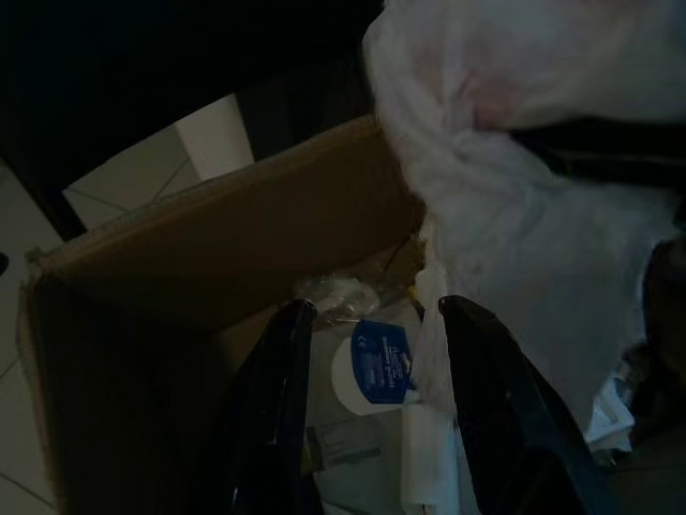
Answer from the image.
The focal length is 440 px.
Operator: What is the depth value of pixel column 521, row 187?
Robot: 144mm
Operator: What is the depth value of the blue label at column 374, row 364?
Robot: 353mm
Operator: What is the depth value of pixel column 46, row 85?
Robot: 308mm
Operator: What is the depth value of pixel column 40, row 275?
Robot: 253mm
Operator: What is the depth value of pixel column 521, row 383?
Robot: 74mm
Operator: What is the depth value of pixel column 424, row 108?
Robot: 165mm
